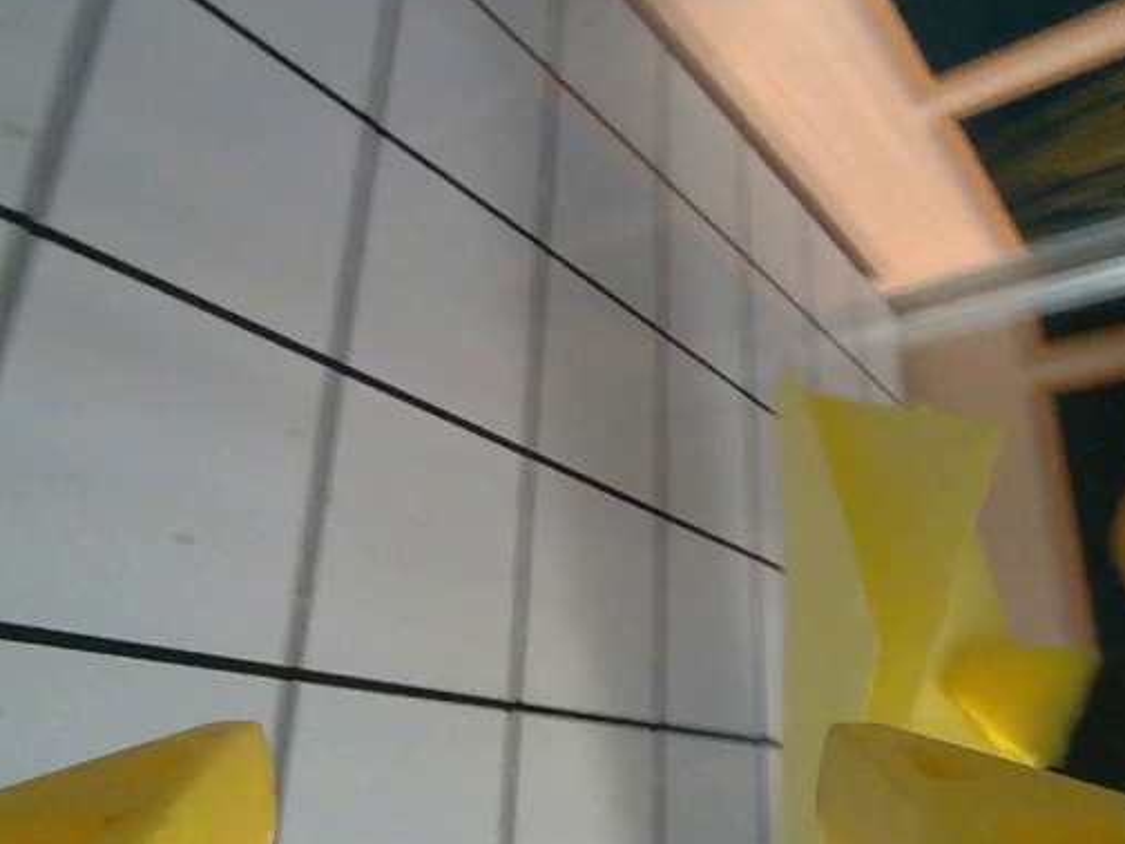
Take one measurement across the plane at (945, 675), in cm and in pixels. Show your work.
True size ≈ 7.7 cm
Opposite edges: (786, 675), (1090, 675)
Size in the image = 1090 − 786 = 304 px
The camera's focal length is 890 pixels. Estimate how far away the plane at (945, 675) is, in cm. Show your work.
Depth = focal length × true size / size in the image = 890 × 7.7 / 304 = 22.5 cm
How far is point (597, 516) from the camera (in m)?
0.393
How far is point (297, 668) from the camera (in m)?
0.261
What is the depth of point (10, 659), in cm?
20.2
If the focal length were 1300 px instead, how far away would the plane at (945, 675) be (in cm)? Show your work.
Depth = focal length × true size / size in the image = 1300 × 7.7 / 304 = 32.9 cm
